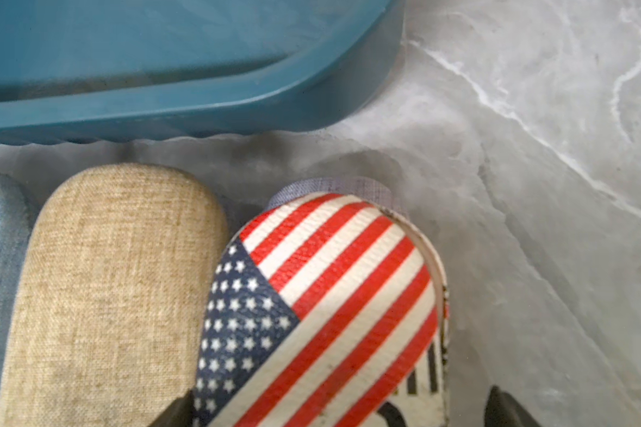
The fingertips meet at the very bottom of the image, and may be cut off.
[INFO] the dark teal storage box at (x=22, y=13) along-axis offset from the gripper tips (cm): 18
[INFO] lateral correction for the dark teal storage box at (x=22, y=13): left
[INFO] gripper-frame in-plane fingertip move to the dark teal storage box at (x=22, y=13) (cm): left by 19 / up by 9
